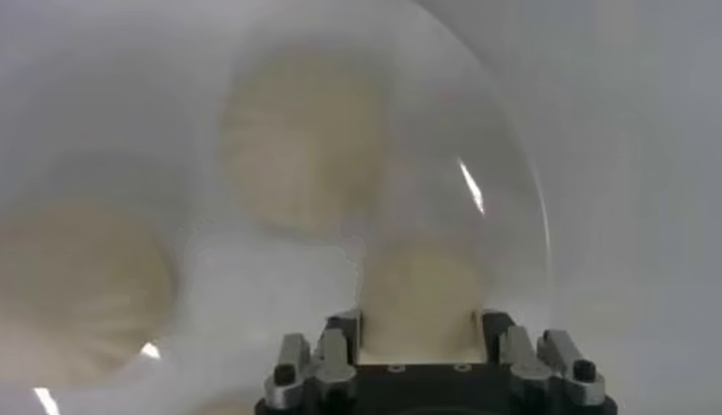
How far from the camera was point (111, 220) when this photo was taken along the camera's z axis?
0.706ft

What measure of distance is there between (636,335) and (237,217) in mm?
263

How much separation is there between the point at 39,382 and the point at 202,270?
0.08 meters

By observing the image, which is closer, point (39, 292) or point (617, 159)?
point (39, 292)

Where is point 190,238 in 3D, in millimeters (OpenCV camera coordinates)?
(-82, 15, 228)

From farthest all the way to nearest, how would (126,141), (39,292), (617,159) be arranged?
(617,159) > (126,141) > (39,292)

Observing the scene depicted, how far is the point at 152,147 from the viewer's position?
0.730 ft

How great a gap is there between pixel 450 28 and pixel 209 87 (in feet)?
0.43

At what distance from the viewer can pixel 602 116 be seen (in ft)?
0.90

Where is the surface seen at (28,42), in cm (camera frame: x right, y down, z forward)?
(-13.9, -6.9, 20.3)

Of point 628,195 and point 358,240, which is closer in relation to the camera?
point 358,240

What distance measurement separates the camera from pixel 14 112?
208 millimetres

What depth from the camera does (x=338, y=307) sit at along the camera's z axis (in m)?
0.24

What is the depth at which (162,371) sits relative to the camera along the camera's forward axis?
22.8 cm

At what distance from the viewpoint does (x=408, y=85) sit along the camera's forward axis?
242 mm

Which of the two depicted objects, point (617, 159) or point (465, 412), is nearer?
point (465, 412)

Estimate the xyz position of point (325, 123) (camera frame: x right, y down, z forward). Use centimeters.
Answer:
(-1.8, -4.3, 23.7)

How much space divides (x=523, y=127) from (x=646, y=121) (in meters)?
0.09

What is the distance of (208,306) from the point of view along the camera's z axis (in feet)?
0.76

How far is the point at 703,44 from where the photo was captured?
28.7 cm

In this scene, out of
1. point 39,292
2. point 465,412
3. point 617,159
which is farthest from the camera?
point 617,159

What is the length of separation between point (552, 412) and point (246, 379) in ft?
0.51

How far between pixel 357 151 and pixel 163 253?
0.11 meters
